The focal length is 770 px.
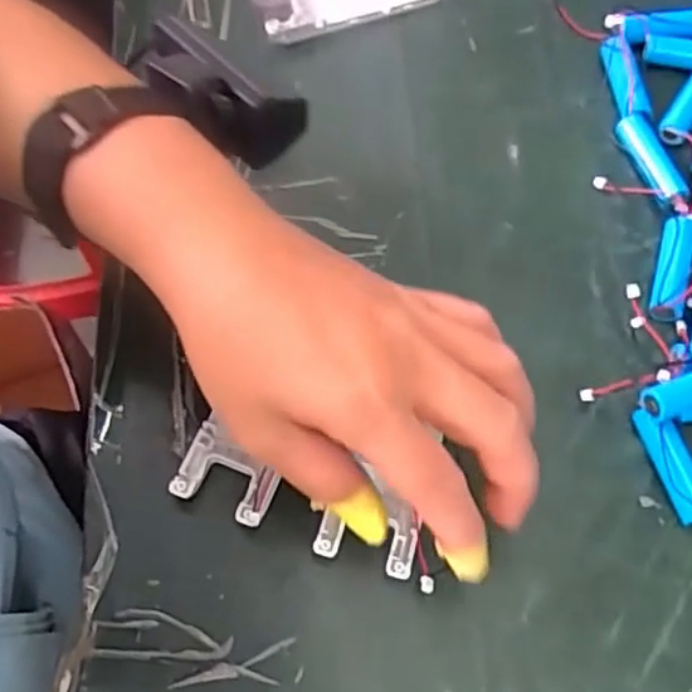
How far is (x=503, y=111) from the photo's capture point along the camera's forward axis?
411 mm

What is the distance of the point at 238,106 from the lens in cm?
29.8

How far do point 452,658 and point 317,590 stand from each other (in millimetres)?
58

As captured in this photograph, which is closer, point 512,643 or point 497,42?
point 512,643

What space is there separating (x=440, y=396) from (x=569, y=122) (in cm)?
21.9

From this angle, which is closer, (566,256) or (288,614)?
(288,614)

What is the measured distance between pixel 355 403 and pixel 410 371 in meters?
0.023

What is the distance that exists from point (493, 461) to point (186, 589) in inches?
5.33

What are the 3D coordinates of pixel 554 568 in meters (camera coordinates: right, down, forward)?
(0.084, 0.090, 0.314)

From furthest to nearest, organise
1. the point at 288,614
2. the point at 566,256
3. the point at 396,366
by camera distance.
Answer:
the point at 566,256 → the point at 288,614 → the point at 396,366

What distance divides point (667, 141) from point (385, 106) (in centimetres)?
14.4

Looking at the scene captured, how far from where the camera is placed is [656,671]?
29.8 centimetres

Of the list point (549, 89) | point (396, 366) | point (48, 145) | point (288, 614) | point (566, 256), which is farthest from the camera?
point (549, 89)

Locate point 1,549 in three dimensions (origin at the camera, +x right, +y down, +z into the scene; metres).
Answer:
(-0.136, 0.080, 0.301)

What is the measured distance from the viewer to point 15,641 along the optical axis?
0.976 feet

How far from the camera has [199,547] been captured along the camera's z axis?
0.315 meters

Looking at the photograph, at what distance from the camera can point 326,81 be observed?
419mm

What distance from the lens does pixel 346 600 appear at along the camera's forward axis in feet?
1.007

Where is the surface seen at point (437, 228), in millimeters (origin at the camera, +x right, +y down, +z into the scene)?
(45, -58, 384)

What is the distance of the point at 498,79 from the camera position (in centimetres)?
42.0

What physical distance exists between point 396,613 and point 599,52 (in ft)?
1.005

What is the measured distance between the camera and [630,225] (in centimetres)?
38.1

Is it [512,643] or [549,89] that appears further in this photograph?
[549,89]
